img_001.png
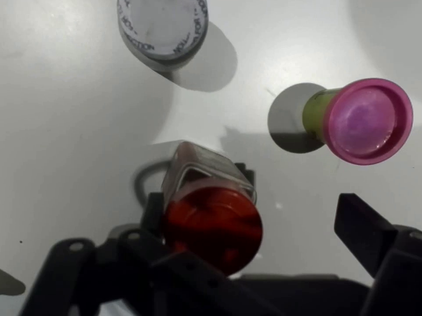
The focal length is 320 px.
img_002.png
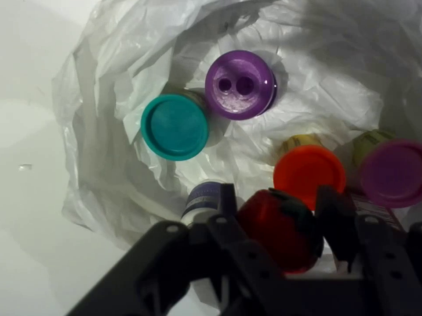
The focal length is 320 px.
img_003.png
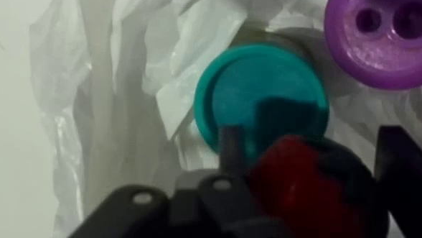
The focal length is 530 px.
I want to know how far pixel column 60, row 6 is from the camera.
about 17.9cm
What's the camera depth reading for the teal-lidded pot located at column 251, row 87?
about 19.7cm
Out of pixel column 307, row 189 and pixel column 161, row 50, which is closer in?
pixel column 307, row 189
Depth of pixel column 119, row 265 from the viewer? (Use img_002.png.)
about 9.9cm
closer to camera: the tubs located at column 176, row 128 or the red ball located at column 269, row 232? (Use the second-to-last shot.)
the red ball
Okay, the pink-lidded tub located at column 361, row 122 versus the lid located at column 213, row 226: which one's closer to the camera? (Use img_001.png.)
the lid
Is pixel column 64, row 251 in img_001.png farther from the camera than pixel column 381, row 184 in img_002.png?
no
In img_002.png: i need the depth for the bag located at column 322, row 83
about 24.8cm
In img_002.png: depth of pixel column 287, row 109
about 26.2cm
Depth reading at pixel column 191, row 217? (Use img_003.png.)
about 12.2cm
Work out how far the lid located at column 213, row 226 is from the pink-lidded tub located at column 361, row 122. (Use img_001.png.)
about 11.8cm
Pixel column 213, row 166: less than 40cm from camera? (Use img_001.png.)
yes
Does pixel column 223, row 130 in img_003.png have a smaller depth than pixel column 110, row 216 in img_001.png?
yes
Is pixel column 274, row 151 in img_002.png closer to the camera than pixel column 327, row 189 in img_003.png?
no
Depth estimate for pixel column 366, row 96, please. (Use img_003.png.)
about 23.4cm
